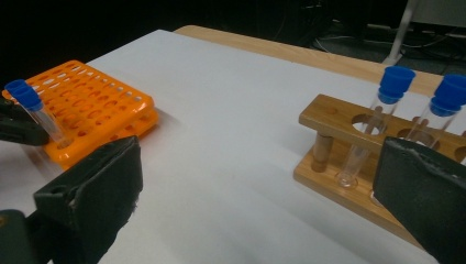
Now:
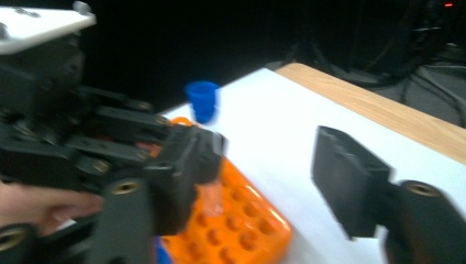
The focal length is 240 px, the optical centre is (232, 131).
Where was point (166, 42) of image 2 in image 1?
[71, 28]
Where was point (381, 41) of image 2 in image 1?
[278, 17]
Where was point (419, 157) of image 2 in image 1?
[262, 62]
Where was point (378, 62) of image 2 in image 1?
[280, 36]
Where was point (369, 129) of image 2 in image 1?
[233, 52]
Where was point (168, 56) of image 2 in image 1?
[77, 43]
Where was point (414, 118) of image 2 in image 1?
[269, 45]
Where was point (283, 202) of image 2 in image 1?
[163, 103]
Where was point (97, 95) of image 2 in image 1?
moved
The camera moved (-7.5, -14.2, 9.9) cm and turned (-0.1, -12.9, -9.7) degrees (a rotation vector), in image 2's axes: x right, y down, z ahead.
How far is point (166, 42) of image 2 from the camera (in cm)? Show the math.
In image 1: (71, 28)
Lens distortion: small
Corrected for the turn = (71, 28) rotated by (0.1, 12.9, 9.7) degrees = (157, 19)
Disparity in y = 19 - 42 = -23 px
Pixels from centre = 19 - 131 = -112 px
Depth = (focal length * move down - pixels from centre * move ahead) / disparity = (240 * (-14.2) - (-112) * 9.9) / (-23) = (-3408 - (-1108.8)) / (-23) = -2299.2 / (-23) = 100.0 cm
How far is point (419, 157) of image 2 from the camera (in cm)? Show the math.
In image 1: (262, 62)
Lens distortion: small
Corrected for the turn = (262, 62) rotated by (0.1, 12.9, 9.7) degrees = (332, 68)
Disparity in y = 68 - 157 = -89 px
Pixels from centre = 68 - 131 = -63 px
Depth = (focal length * move down - pixels from centre * move ahead) / disparity = (240 * (-14.2) - (-63) * 9.9) / (-89) = (-3408 - (-623.7)) / (-89) = -2784.3 / (-89) = 31.3 cm
